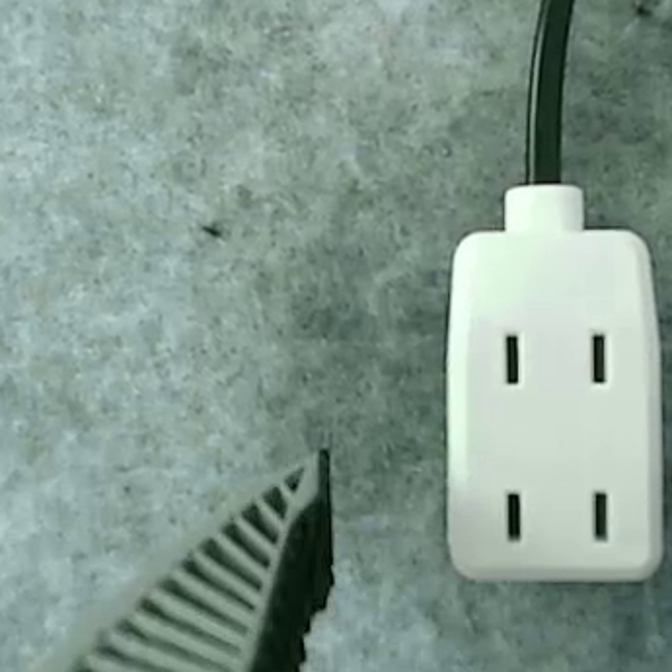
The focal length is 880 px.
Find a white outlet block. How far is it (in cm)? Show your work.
Location: (556, 404)
Opposite edges: (555, 186), (555, 579)
Apparent size = 579 − 186 = 393 px
Actual size ≈ 5.2 cm
Distance = focal length × actual size / apparent size = 880 × 5.2 / 393 = 11.6 cm
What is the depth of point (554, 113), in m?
0.129
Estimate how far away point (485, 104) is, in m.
0.143
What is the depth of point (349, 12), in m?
0.144
